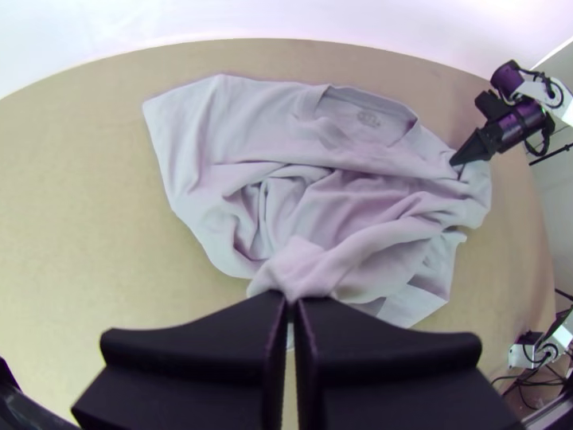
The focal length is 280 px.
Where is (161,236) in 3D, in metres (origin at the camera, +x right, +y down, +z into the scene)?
(-0.139, 0.023, 0.282)

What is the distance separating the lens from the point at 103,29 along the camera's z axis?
0.875ft

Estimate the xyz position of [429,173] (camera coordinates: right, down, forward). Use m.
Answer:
(0.205, -0.061, 0.356)

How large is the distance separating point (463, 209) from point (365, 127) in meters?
0.194

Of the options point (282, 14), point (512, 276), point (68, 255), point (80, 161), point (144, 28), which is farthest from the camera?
point (512, 276)

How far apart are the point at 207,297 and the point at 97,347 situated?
15.3 centimetres

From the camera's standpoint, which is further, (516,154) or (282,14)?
(516,154)

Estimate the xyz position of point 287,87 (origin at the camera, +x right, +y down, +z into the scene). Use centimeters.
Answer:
(0.1, -17.5, 34.9)

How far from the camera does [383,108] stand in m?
0.395

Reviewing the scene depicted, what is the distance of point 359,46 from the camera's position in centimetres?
43.4

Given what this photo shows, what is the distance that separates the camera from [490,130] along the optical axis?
0.304m

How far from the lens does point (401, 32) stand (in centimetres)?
42.9

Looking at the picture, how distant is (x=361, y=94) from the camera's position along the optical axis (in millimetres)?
382

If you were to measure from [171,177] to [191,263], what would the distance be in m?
0.095

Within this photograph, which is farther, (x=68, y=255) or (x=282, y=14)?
(x=282, y=14)

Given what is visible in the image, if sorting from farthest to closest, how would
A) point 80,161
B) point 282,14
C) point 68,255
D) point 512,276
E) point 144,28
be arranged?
point 512,276
point 282,14
point 144,28
point 80,161
point 68,255

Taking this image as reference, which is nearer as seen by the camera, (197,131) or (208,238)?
(208,238)

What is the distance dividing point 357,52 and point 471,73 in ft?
1.404

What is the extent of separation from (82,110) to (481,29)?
80.5 cm

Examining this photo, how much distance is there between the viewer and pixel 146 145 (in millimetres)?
300

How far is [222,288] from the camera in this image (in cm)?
28.6

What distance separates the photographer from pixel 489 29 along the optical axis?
406 mm

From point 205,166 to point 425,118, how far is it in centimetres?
38.6
